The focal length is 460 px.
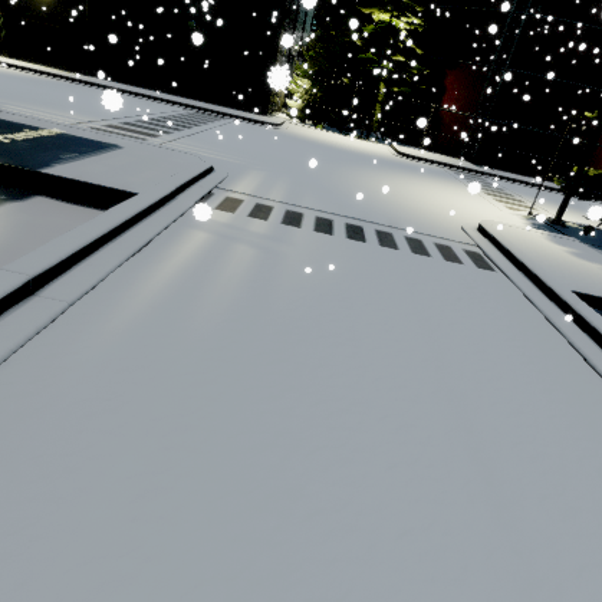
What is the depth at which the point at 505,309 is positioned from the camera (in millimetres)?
7684

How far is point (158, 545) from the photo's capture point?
2680 millimetres

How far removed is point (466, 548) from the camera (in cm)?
316

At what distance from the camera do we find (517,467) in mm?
4037

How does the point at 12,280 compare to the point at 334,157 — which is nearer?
the point at 12,280

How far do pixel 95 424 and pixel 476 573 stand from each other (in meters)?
2.88

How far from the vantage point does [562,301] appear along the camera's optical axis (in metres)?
8.04

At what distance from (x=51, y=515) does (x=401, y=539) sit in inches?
89.0

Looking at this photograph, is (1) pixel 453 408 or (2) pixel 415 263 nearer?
(1) pixel 453 408

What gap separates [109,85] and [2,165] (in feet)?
72.0

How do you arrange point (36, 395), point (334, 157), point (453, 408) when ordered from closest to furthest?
1. point (36, 395)
2. point (453, 408)
3. point (334, 157)

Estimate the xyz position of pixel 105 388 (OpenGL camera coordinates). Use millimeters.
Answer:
(-1651, -747, -3839)

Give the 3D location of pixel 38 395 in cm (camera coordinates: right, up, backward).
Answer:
(-208, -76, -358)

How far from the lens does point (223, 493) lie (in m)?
3.13

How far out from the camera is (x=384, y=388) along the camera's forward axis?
4.76m

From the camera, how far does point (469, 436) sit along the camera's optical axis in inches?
170

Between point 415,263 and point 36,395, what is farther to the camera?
point 415,263

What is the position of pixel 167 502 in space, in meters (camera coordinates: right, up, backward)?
(-0.88, -1.32, -2.96)

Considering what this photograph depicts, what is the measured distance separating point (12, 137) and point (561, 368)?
11646 millimetres

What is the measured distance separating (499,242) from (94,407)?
399 inches

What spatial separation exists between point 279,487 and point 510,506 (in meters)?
1.86

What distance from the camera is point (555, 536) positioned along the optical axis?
341 cm

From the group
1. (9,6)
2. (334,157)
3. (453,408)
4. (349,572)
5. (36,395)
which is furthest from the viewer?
(9,6)
